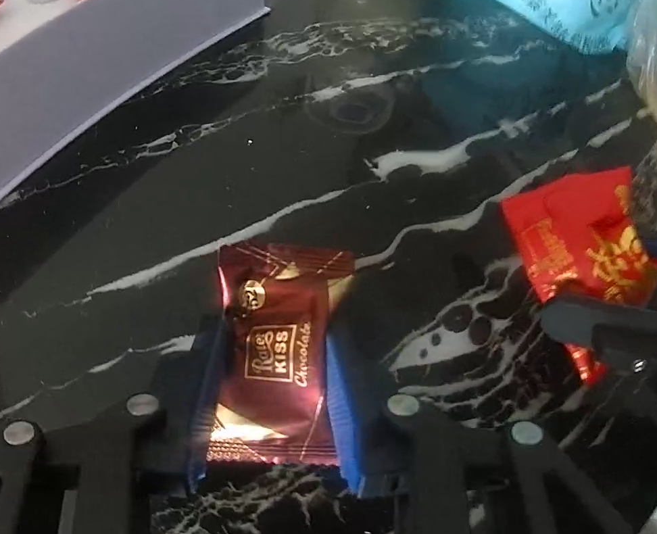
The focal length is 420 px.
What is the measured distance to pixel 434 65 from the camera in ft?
0.691

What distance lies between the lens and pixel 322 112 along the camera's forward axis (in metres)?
0.179

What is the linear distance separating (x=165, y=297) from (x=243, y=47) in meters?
0.139

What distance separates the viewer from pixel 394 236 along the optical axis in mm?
158

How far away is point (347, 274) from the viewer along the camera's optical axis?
12.5cm

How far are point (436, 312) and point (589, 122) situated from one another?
0.602ft

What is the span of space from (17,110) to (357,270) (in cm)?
14.3

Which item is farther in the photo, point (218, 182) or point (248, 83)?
point (248, 83)

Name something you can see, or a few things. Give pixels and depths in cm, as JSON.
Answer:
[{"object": "black marble table", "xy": [355, 157], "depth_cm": 17.1}, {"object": "dark red chocolate packet", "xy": [281, 279], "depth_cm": 12.4}]

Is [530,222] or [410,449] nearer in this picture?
[410,449]

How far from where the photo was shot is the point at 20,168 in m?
0.134

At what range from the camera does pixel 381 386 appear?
0.092 metres

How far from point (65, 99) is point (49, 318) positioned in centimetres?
8.9

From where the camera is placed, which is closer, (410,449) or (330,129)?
(410,449)

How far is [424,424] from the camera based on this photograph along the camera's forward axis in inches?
3.07

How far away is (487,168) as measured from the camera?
0.601 feet

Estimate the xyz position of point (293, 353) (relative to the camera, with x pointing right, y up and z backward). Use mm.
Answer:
(-10, -25, -117)

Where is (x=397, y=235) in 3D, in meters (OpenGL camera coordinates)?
(0.027, 0.012, -0.159)
